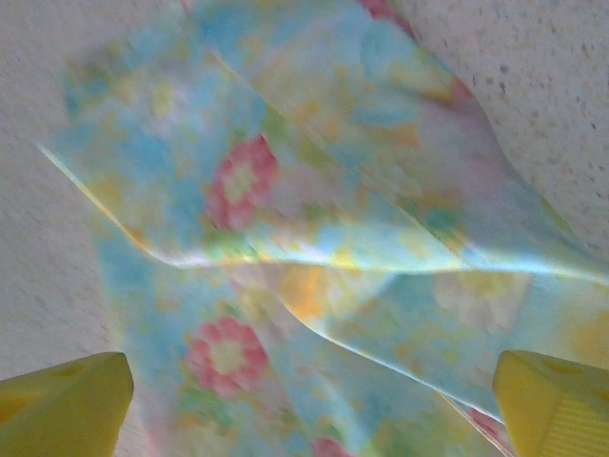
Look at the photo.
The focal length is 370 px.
Which of these is closer to the viewer: the point at (278, 130) or the point at (555, 380)? Reply in plain English.
For the point at (278, 130) versus the point at (555, 380), closer to the camera is the point at (555, 380).
What is the direct line distance between the point at (265, 152) and the point at (278, 130)? Reply in plain English.
Going straight from the point at (265, 152) to the point at (278, 130) covers 12 millimeters.
Say which is more distant from the camera: the point at (372, 146) or the point at (315, 305). Reply in plain English.
Of the point at (372, 146) and the point at (315, 305), the one farther from the camera is the point at (315, 305).
what depth is the point at (540, 30) at
Reply in plain English.
From the lens, the point at (540, 30) is about 190 millimeters away.
How far into the scene is the point at (265, 152), counting from the camera? Reply in plain English.
Measured from the camera, the point at (265, 152) is 171 millimeters away.
